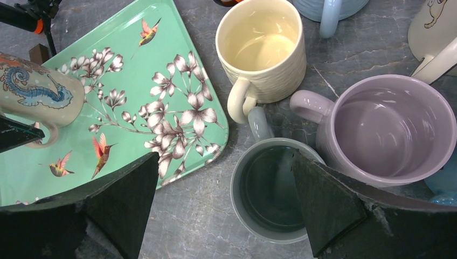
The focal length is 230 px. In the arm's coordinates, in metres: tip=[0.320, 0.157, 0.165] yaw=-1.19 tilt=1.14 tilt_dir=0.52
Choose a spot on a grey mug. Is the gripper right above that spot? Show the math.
Grey mug: at (265, 203)
Spot straight below the gripper: (259, 170)
Gap right in the image ≈ 0.005 m
Gap up in the image ≈ -0.040 m
Image right, in the arm's axes = (cos(yaw), sin(yaw)) = (cos(-1.19), sin(-1.19)) = (0.372, -0.928)
Image up, in the arm's axes = (-sin(yaw), cos(yaw)) = (0.928, 0.372)
Move = gap right * image right + gap up * image up = 0.005 * (0.372, -0.928) + (-0.040) * (0.928, 0.372) = (-0.035, -0.020) m
New position = tip + move = (0.320, 0.157) + (-0.035, -0.020) = (0.285, 0.137) m
Distance to move = sqrt((-0.035)^2 + (-0.020)^2) = 0.040 m
Lined up (within 0.02 m)? 0.040 >= 0.02, so no
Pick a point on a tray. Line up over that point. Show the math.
Tray: at (153, 109)
Spot straight below the gripper: (259, 170)
Gap right in the image ≈ -0.159 m
Gap up in the image ≈ 0.094 m
Image right, in the arm's axes = (cos(yaw), sin(yaw)) = (cos(-1.19), sin(-1.19)) = (0.372, -0.928)
Image up, in the arm's axes = (-sin(yaw), cos(yaw)) = (0.928, 0.372)
Move = gap right * image right + gap up * image up = -0.159 * (0.372, -0.928) + 0.094 * (0.928, 0.372) = (0.028, 0.183) m
New position = tip + move = (0.320, 0.157) + (0.028, 0.183) = (0.348, 0.340) m
Distance to move = sqrt(0.028^2 + 0.183^2) = 0.185 m
Lined up to begin with (within 0.02 m)? 0.185 >= 0.02, so no
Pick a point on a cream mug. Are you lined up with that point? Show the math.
Cream mug: at (432, 32)
Spot straight below the gripper: (259, 170)
Gap right in the image ≈ 0.181 m
Gap up in the image ≈ 0.129 m
Image right, in the arm's axes = (cos(yaw), sin(yaw)) = (cos(-1.19), sin(-1.19)) = (0.372, -0.928)
Image up, in the arm's axes = (-sin(yaw), cos(yaw)) = (0.928, 0.372)
Move = gap right * image right + gap up * image up = 0.181 * (0.372, -0.928) + 0.129 * (0.928, 0.372) = (0.187, -0.120) m
New position = tip + move = (0.320, 0.157) + (0.187, -0.120) = (0.507, 0.037) m
Distance to move = sqrt(0.187^2 + (-0.120)^2) = 0.222 m
Lined up (within 0.02 m)? 0.222 >= 0.02, so no
